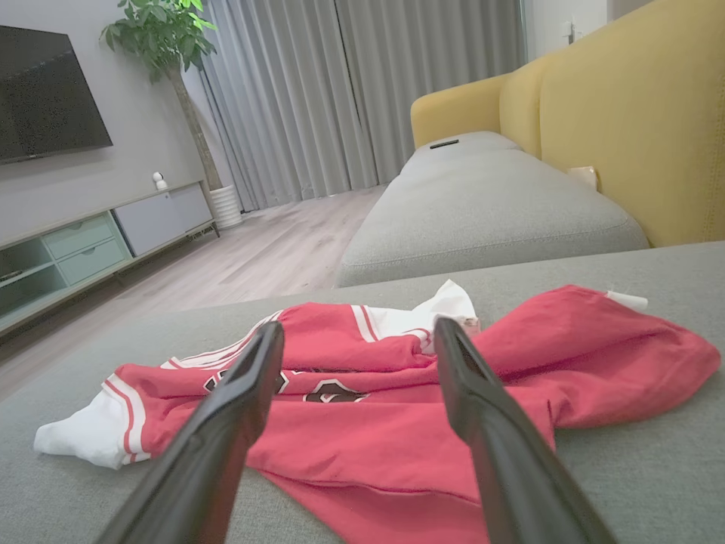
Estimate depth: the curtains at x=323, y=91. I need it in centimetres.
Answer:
Around 376 centimeters.
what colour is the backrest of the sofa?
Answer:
the sofa's backrest is yellow.
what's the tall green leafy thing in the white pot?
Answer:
a potted plant
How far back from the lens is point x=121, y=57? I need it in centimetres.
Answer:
Around 296 centimeters.
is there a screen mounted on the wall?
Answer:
yes, there's a dark screen on the left wall.
